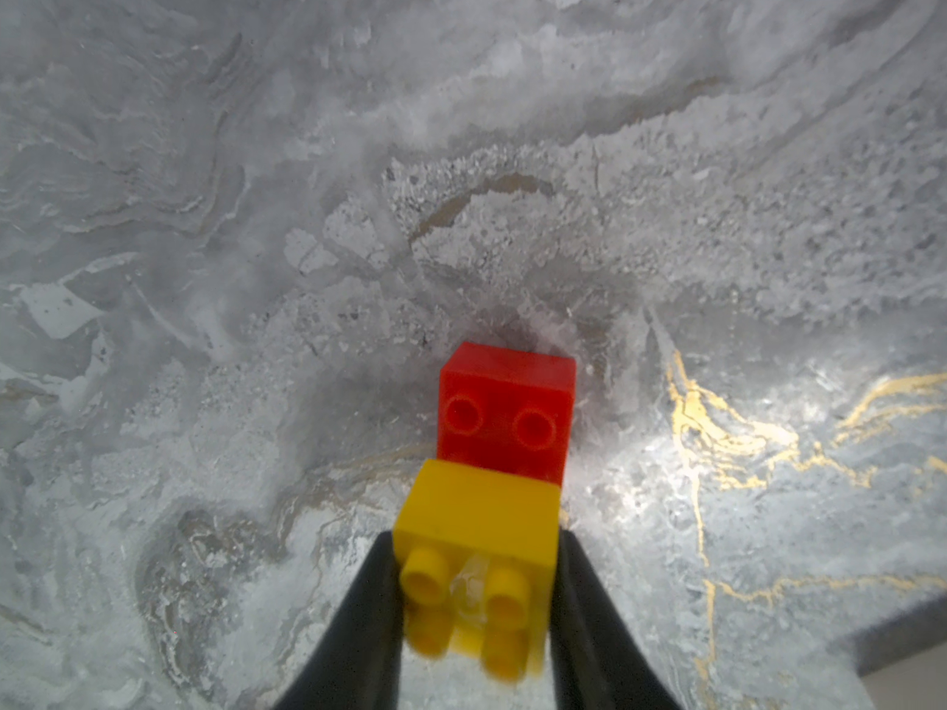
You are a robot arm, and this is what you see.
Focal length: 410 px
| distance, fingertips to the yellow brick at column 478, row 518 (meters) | 0.017 |
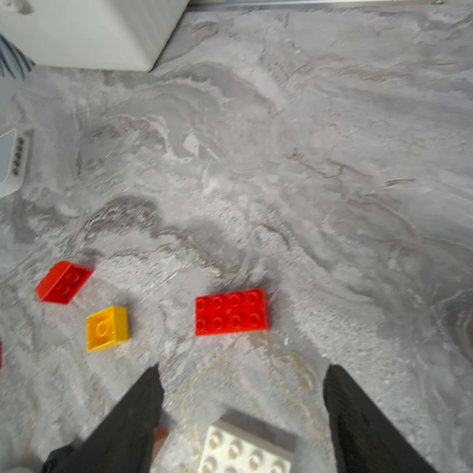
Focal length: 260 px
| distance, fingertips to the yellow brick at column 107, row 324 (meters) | 0.218 |
